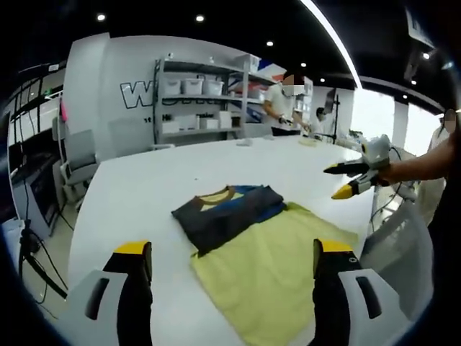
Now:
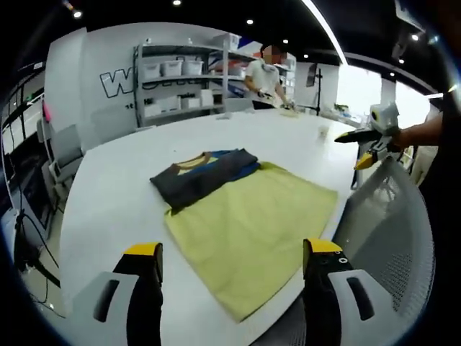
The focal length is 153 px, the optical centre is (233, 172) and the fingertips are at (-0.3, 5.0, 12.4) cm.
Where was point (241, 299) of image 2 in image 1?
[267, 339]
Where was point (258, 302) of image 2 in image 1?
[283, 341]
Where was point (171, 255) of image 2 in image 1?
[199, 298]
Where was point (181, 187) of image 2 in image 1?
[206, 226]
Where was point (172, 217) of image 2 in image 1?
[198, 259]
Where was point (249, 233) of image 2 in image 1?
[276, 279]
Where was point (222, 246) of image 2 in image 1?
[250, 291]
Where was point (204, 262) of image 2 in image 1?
[232, 307]
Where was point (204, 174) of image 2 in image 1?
[230, 214]
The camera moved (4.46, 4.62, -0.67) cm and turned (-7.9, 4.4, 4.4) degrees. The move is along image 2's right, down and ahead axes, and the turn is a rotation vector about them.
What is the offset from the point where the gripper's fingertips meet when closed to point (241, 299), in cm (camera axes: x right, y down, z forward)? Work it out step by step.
In image 1: (267, 339)
Lens distortion: too large to triangulate
Estimated depth: about 15.2 cm
Right of the camera: about 1.0 cm
Down from the camera: about 17.0 cm
From the fingertips = (right, down, depth) - fingertips = (1.0, 17.0, 15.2) - (-0.3, 5.0, 12.4) = (1.3, 12.0, 2.8) cm
Would the fingertips close on that exact spot? no
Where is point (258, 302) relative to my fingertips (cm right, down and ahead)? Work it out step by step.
In image 1: (283, 341)
Lens distortion: too large to triangulate
Estimated depth: about 14.7 cm
Right of the camera: about 3.4 cm
Down from the camera: about 17.4 cm
From the fingertips = (right, down, depth) - fingertips = (3.4, 17.4, 14.7) - (-0.3, 5.0, 12.4) = (3.7, 12.4, 2.3) cm
Would the fingertips close on that exact spot? no
